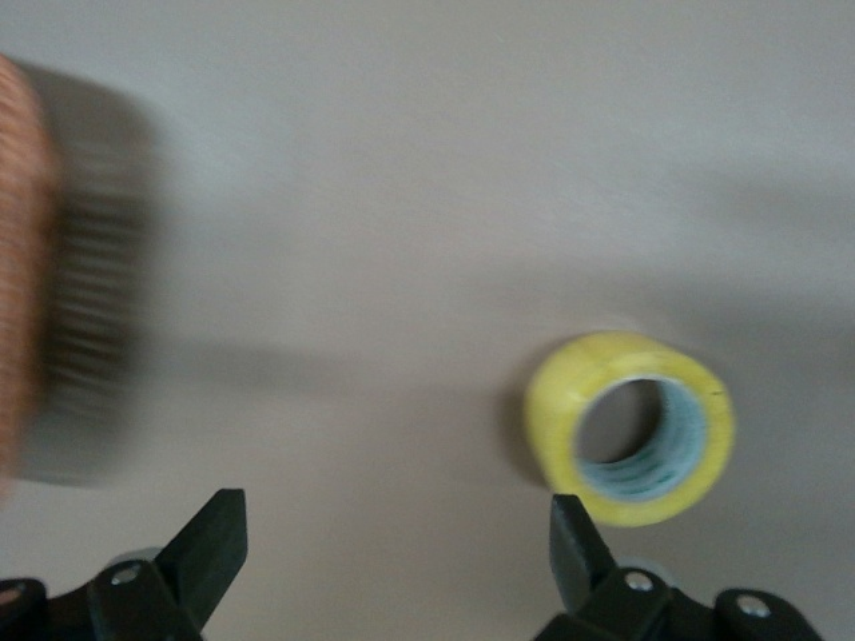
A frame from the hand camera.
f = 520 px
1. With respect to the brown wicker basket near <28, 160>, is the tape on the right or the left as seen in the photo?
right
2. Would the fingertips move past the brown wicker basket near <28, 160> with the gripper advancing 0.2 m?
Yep
3. Assuming the tape stays put, should the brown wicker basket near <28, 160> be carried down or up in the picture to reach it?
down
